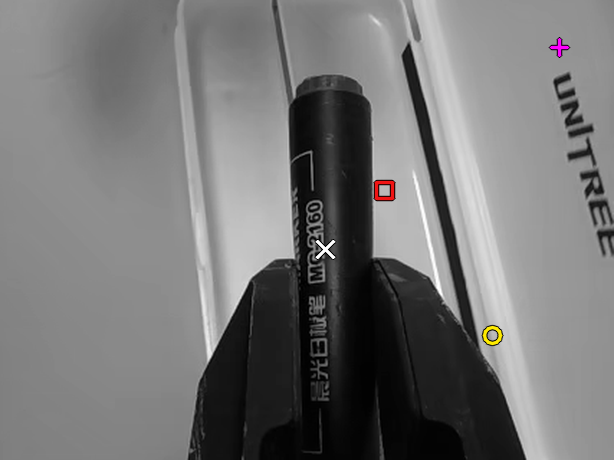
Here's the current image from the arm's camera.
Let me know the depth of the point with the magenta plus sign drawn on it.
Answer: ~0.165 m
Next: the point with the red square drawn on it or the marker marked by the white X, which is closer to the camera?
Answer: the marker marked by the white X
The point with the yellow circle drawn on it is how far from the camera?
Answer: ~0.185 m
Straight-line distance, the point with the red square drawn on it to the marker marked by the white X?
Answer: ~0.093 m
